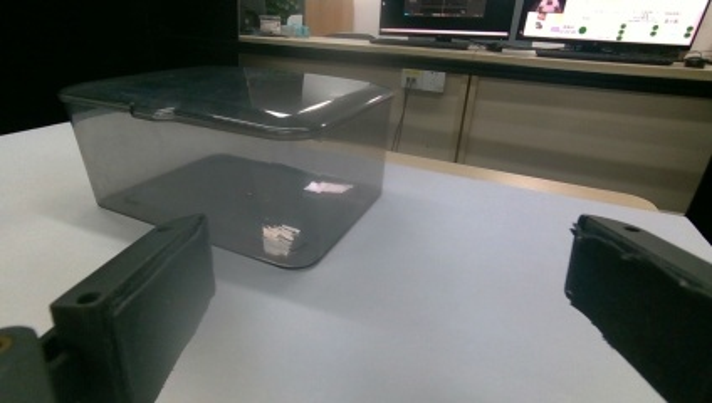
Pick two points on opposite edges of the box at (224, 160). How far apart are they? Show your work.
Real size ≈ 25.7 cm
Opposite edges: (77, 143), (382, 180)
Apparent size = √((382 - 77)² + (180 - 143)²) = 307 px
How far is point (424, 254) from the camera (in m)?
0.28
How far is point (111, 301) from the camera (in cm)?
5.7
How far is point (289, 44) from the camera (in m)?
1.47
